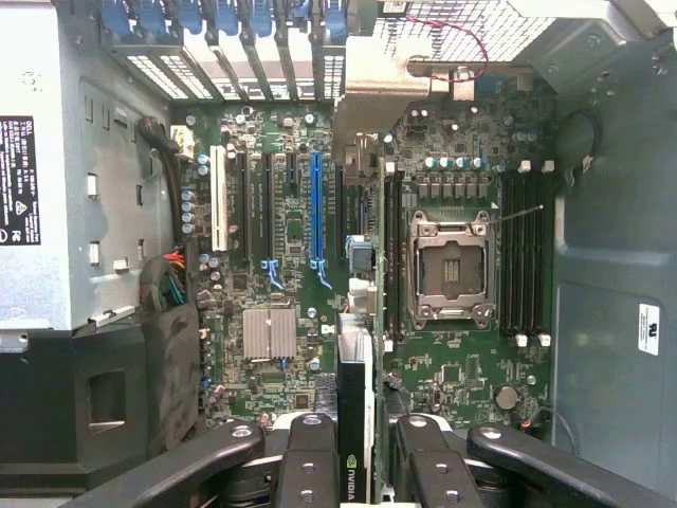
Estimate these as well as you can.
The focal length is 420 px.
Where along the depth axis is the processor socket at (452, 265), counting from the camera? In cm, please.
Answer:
Looks like 36.1 cm.
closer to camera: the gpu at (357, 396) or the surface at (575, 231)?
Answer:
The gpu at (357, 396) is in front.
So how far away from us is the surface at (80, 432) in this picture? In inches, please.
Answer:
Around 8.5 in.
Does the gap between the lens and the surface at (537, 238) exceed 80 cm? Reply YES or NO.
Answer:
NO
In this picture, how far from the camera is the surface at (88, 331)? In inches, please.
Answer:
Roughly 8.8 in from the viewpoint.
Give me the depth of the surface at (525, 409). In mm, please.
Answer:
The surface at (525, 409) sits about 373 mm away.
